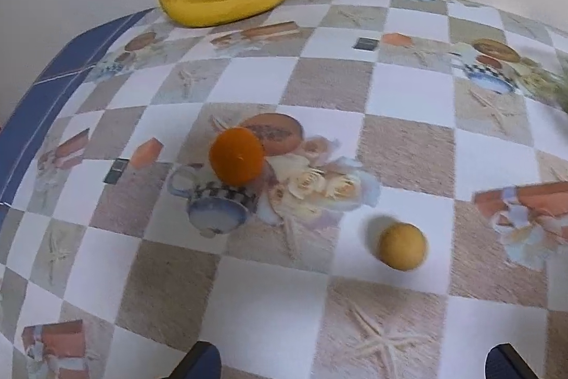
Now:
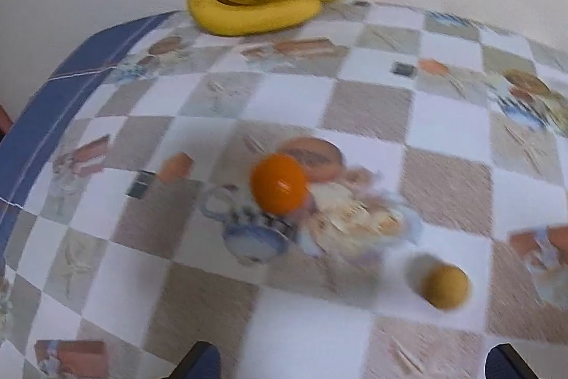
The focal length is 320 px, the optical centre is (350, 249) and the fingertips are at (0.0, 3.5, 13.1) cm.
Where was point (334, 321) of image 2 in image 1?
[291, 286]
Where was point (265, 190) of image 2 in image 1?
[224, 164]
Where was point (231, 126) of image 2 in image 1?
[198, 109]
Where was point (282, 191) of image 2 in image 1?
[239, 163]
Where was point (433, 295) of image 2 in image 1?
[390, 257]
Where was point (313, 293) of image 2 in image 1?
[271, 260]
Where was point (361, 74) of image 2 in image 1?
[324, 51]
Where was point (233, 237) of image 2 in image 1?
[197, 211]
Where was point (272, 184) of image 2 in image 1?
[229, 157]
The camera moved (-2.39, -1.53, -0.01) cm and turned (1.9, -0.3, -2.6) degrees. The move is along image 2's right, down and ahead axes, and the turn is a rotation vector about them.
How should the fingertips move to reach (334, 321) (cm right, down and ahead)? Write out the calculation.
Same point in image 1: (291, 286)
Lens distortion: small
Without the rotation = (291, 286) rotated by (-1.9, 0.3, 2.6) degrees = (291, 294)
Disparity in x = 291 - 334 = -43 px
Pixels from centre = 291 - 350 = -59 px
Depth = (focal length · move right - pixels from centre · move ahead) / disparity = (320 · (-2.39) - (-59) · (-0.01)) / (-43) = (-764.8 - 0.59) / (-43) = -765.39 / (-43) = 17.8 cm
Right of the camera = (x - centre x) · depth / focal length = (334 - 350) · 17.8 / 320 = -0.9 cm
Down from the camera = (y - centre y) · depth / focal length = (321 - 249) · 17.8 / 320 = 4.0 cm
Offset = (right, down, depth) - fingertips = (-0.9, 4.0, 17.8) - (0.0, 3.5, 13.1) = (-0.9, 0.5, 4.7) cm
Between the fingers? no
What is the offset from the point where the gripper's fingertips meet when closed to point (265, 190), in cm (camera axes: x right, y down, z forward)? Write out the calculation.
Same point in image 1: (224, 164)
Lens distortion: too large to triangulate
Depth by eye ≈ 17.3 cm
Right of the camera ≈ -4.8 cm
Down from the camera ≈ -3.3 cm
Offset = (right, down, depth) - fingertips = (-4.8, -3.3, 17.3) - (0.0, 3.5, 13.1) = (-4.8, -6.8, 4.2) cm
Between the fingers? no
